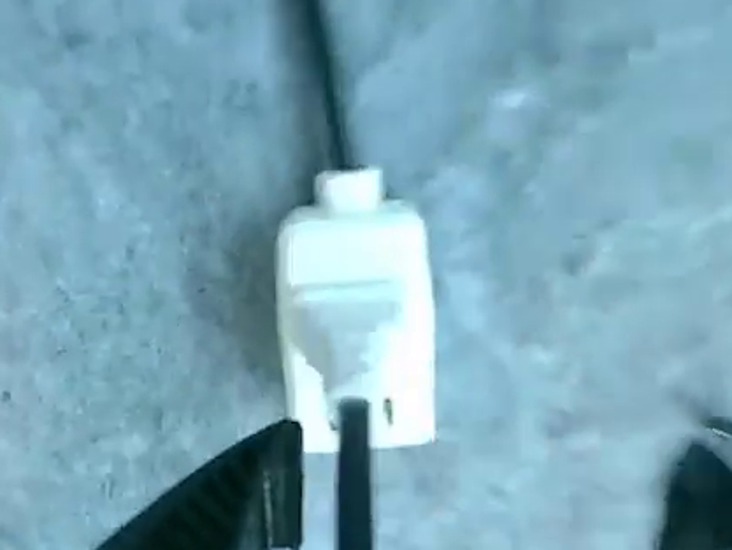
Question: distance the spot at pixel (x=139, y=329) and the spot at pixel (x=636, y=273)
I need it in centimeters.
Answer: 10.7

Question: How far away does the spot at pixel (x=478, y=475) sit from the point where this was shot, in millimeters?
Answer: 186

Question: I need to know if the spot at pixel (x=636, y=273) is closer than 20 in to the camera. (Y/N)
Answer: Y

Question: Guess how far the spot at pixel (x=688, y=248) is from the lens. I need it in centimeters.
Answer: 16.6

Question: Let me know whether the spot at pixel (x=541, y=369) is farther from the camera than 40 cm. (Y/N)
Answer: N

